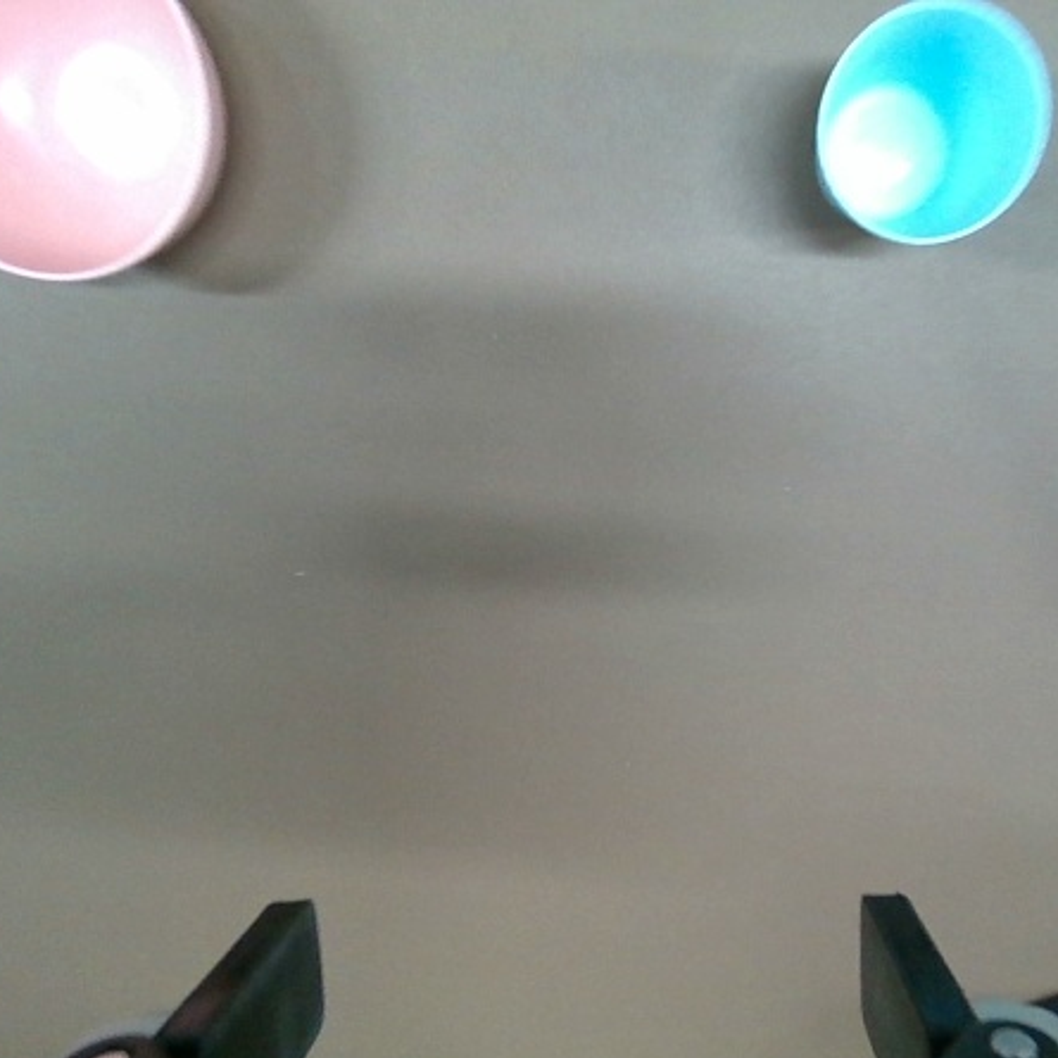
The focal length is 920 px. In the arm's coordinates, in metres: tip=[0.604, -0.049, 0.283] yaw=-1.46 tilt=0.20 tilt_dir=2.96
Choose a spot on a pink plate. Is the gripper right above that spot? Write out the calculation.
Pink plate: at (55, 124)
Going straight down, the gripper lands at: (661, 513)
Offset right in the picture ~ -0.255 m
Offset up in the picture ~ 0.173 m
Picture right, in the arm's axes = (cos(yaw), sin(yaw)) = (cos(-1.46), sin(-1.46)) = (0.111, -0.994)
Picture up, in the arm's axes = (-sin(yaw), cos(yaw)) = (0.994, 0.111)
Move = offset right * picture right + offset up * picture up = -0.255 * (0.111, -0.994) + 0.173 * (0.994, 0.111) = (0.144, 0.273) m
Target = tip + move = (0.604, -0.049) + (0.144, 0.273) = (0.748, 0.224) m
Length of the move = sqrt(0.144**2 + 0.273**2) = 0.309 m
Lined up (within 0.02 m)? 0.309 >= 0.02, so no
